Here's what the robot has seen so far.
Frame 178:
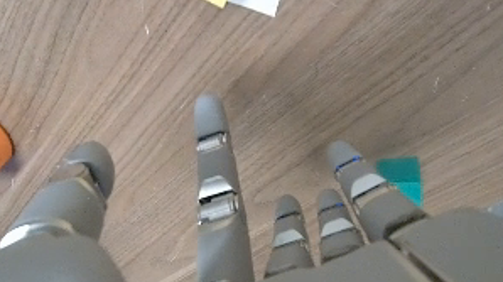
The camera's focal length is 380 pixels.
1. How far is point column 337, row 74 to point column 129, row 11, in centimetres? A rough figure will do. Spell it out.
fourteen centimetres
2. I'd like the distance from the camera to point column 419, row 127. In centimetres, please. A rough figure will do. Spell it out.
twenty-five centimetres
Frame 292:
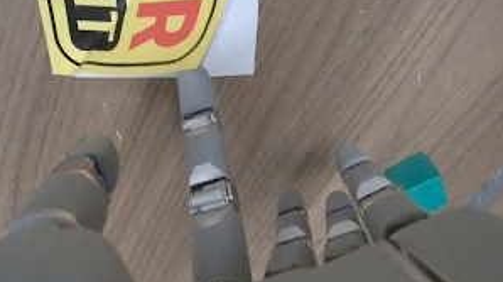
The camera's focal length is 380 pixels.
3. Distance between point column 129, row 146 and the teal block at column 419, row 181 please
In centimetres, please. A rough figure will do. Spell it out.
eighteen centimetres
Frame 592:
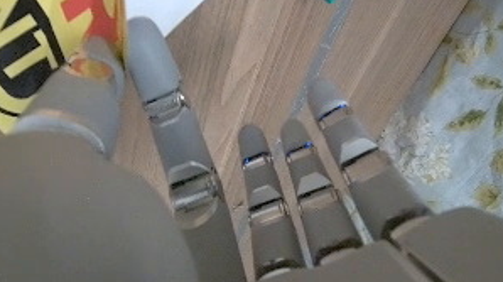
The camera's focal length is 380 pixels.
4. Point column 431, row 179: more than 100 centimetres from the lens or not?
nope
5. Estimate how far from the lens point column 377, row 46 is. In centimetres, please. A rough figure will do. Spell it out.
forty centimetres
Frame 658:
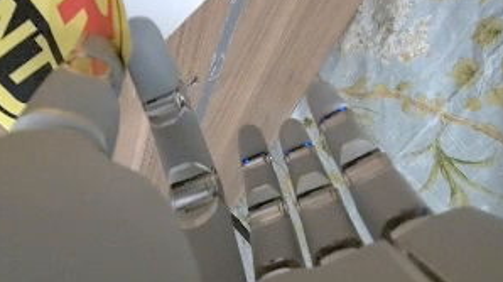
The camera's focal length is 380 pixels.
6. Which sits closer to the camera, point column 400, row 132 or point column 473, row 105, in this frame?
point column 473, row 105
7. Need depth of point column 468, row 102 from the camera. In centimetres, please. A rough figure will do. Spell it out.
forty-eight centimetres
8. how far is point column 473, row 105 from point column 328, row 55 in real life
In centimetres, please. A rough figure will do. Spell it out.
twenty-one centimetres
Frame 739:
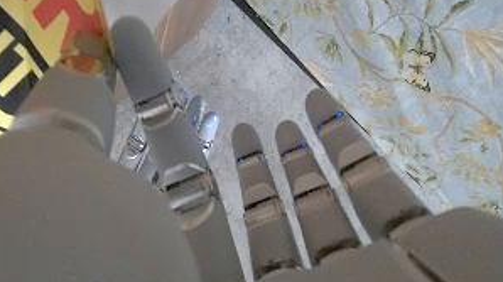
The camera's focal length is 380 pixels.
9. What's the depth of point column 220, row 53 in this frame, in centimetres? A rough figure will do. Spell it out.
ninety-two centimetres
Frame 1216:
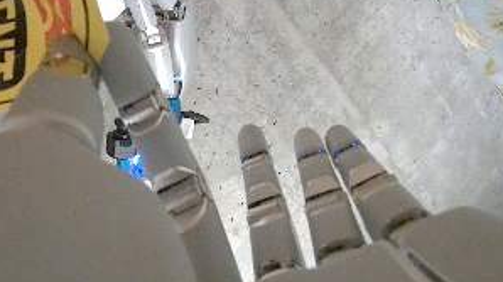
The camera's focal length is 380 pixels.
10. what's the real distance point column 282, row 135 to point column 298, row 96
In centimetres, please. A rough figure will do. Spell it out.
nine centimetres
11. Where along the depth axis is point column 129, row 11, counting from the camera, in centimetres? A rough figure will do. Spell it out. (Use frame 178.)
twenty-five centimetres
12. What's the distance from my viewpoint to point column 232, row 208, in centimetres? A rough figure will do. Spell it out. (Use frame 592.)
forty centimetres
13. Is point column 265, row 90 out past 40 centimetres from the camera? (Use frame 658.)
yep
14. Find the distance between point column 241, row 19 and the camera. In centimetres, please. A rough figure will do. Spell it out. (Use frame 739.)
ninety-six centimetres
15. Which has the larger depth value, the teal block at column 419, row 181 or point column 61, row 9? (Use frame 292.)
the teal block at column 419, row 181
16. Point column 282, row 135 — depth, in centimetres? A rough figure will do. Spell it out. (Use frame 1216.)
ninety-three centimetres
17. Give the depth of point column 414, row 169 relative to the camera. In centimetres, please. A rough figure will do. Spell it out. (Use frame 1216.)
one hundred eight centimetres
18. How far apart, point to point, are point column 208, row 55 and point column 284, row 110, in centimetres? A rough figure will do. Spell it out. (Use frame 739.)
twenty-two centimetres
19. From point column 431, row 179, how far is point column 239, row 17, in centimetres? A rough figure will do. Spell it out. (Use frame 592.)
forty-one centimetres
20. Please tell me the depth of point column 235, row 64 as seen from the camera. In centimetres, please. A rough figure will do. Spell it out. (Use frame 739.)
ninety-three centimetres
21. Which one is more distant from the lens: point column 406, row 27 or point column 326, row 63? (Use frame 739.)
point column 326, row 63
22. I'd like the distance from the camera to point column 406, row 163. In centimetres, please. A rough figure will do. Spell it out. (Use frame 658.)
fifty-seven centimetres
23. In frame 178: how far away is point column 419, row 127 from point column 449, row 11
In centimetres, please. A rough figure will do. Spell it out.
six centimetres
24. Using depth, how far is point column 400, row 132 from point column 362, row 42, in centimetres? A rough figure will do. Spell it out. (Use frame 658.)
thirteen centimetres
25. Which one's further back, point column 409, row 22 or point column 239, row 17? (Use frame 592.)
point column 409, row 22
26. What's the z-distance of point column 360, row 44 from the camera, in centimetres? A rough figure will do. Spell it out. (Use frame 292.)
twenty-two centimetres
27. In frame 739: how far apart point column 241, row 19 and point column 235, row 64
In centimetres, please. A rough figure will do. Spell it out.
eleven centimetres
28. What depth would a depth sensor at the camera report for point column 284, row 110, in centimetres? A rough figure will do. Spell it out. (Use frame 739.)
ninety-five centimetres
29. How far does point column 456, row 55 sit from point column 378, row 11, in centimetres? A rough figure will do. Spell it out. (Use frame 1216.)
twenty-seven centimetres
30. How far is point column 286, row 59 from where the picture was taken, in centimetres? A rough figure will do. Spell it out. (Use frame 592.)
thirty-one centimetres
